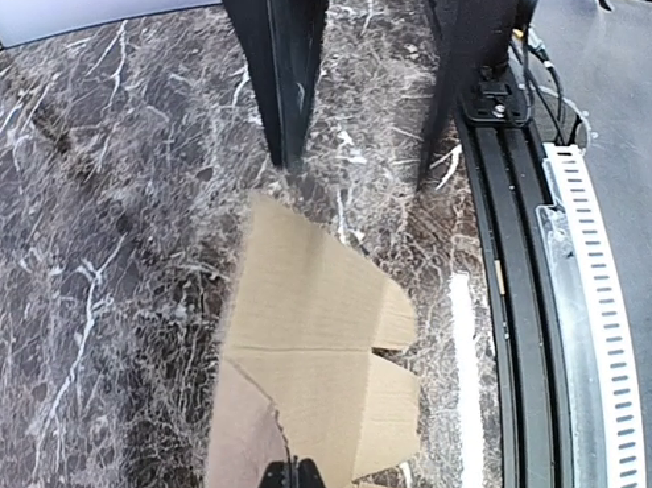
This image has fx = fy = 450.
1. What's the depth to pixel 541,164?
Roughly 15.7 in from the viewpoint.
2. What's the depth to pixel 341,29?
Roughly 19.6 in from the viewpoint.
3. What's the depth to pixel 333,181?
Roughly 15.7 in from the viewpoint.
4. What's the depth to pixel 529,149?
Roughly 16.3 in from the viewpoint.
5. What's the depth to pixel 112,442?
Roughly 11.7 in from the viewpoint.
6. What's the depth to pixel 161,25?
Roughly 20.7 in from the viewpoint.
